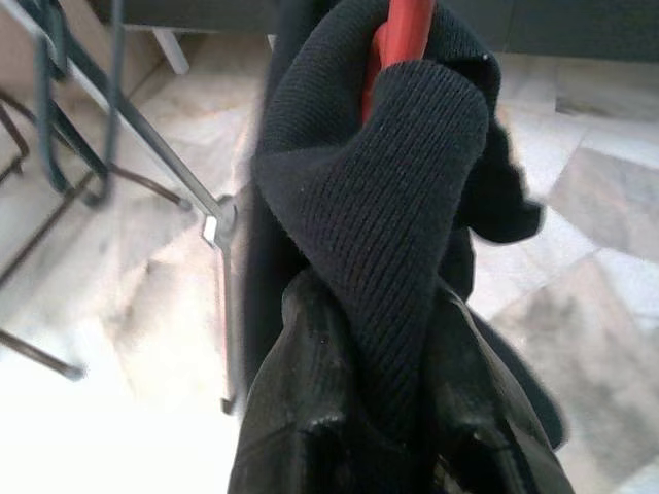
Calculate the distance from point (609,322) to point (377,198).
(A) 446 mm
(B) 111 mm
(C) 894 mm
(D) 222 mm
C
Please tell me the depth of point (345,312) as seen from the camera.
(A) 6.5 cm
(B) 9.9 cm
A
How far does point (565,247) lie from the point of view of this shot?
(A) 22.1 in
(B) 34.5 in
B
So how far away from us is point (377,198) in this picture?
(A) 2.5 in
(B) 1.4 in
A
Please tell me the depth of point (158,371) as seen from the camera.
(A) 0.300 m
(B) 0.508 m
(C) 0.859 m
C
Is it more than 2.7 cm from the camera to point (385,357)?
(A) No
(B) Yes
B
